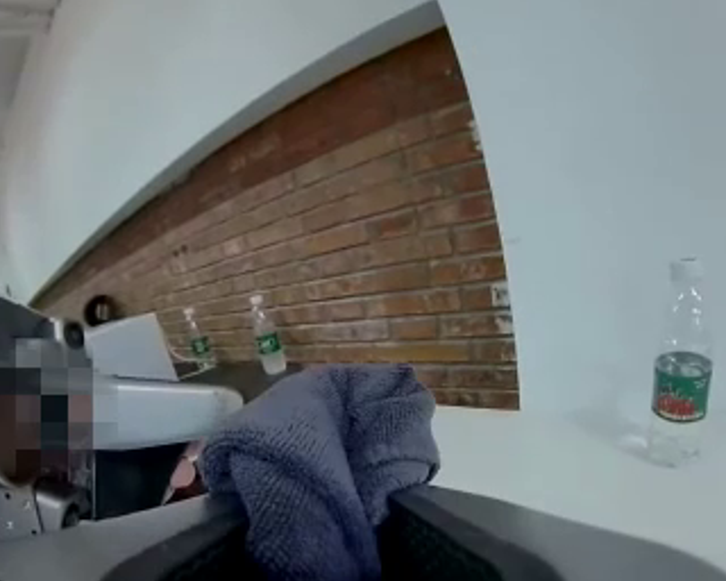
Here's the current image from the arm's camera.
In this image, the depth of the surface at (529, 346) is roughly 17.9 in.
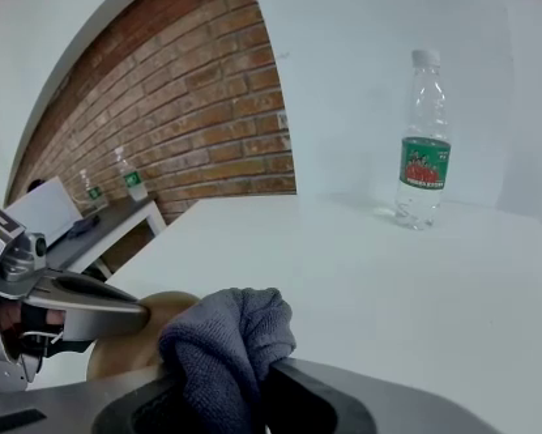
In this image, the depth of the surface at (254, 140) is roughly 22.4 in.
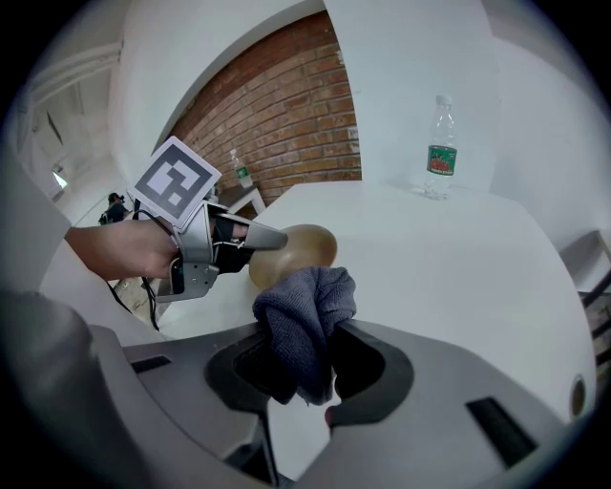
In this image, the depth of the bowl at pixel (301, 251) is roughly 8.5 in.
